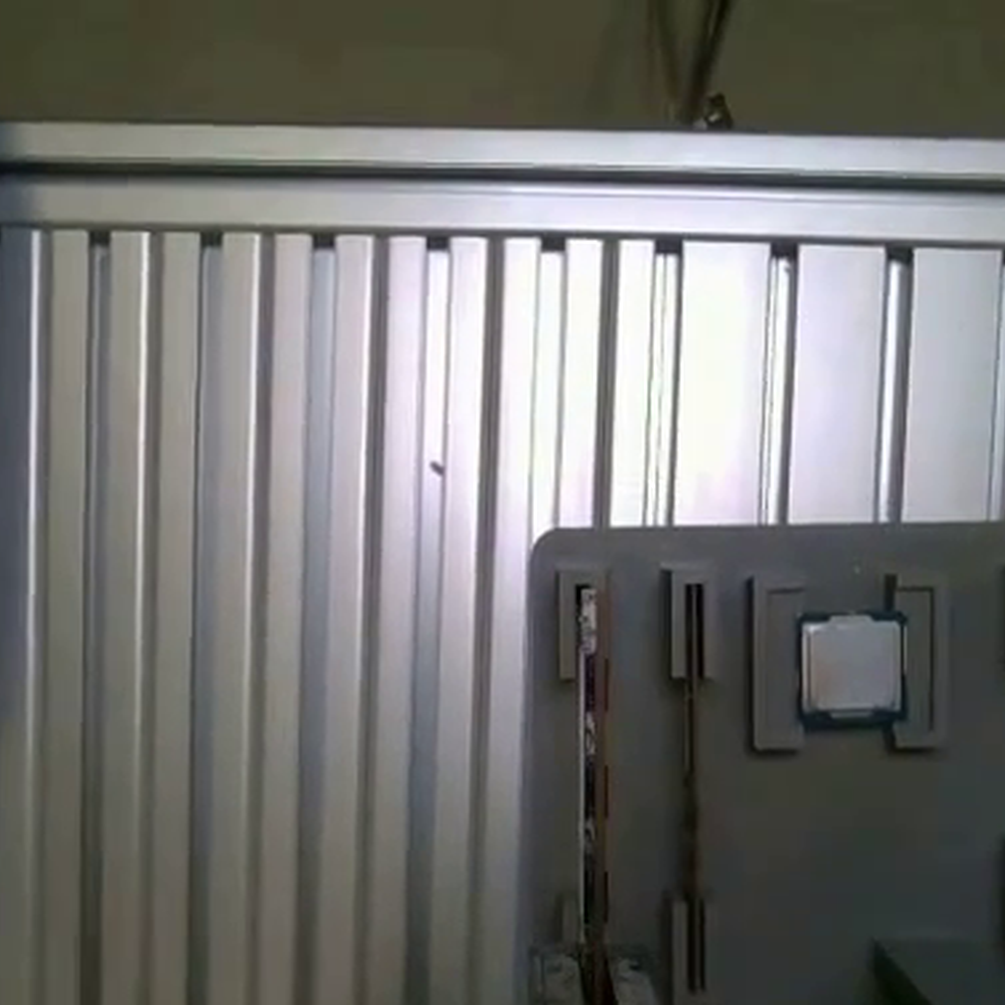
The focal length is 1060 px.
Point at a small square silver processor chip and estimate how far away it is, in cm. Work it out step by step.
Pixel: (851, 651)
Opposite edges: (853, 614), (853, 721)
Size in the image = 721 − 614 = 107 px
True size ≈ 3.5 cm
Distance = focal length × true size ÷ size in the image = 1060 × 3.5 ÷ 107 = 34.7 cm
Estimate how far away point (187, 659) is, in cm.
37.1
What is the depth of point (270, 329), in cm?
36.8
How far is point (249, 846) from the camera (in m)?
0.374
